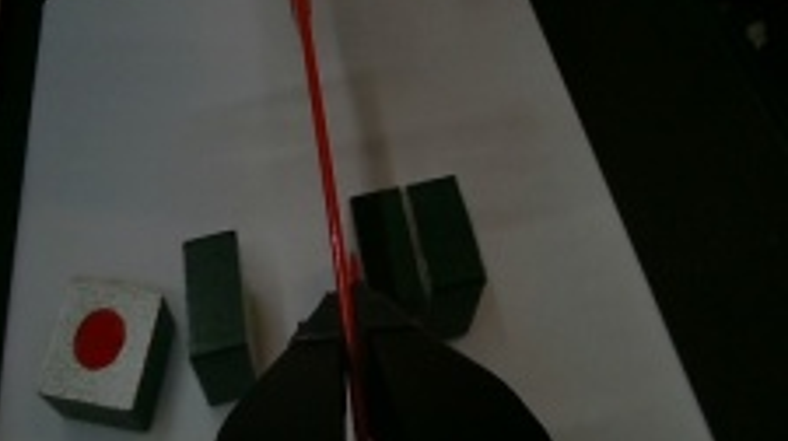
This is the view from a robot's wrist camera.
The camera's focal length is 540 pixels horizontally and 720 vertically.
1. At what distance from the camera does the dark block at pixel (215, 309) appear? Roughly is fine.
19 centimeters
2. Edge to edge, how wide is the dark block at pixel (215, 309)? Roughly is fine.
2 centimeters
